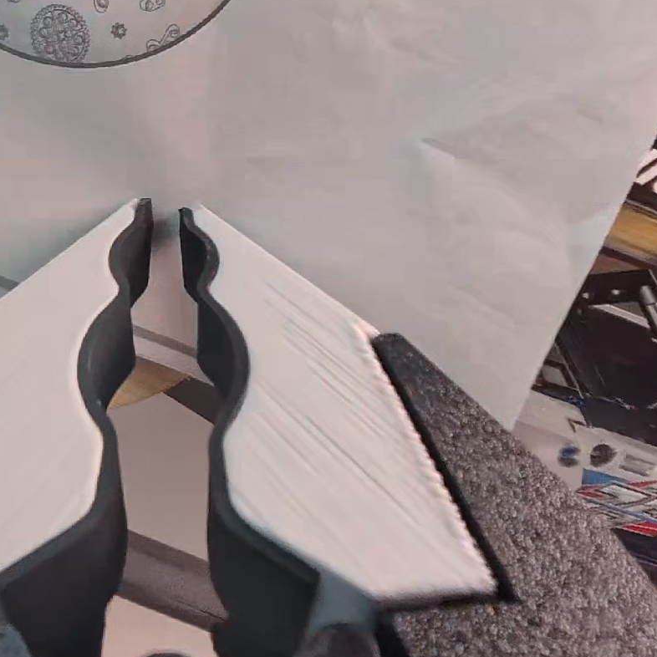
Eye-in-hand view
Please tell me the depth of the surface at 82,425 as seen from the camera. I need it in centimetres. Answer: Estimated at 7.7 cm.
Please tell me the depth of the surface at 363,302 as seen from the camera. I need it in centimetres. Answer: Estimated at 15.4 cm.
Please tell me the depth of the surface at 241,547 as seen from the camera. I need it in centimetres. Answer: Estimated at 7.2 cm.
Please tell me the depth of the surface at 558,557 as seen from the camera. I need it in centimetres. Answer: Estimated at 7.6 cm.
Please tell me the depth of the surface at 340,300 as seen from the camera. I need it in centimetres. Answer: Estimated at 15.3 cm.
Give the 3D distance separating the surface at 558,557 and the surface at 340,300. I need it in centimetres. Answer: I get 8.5 cm.
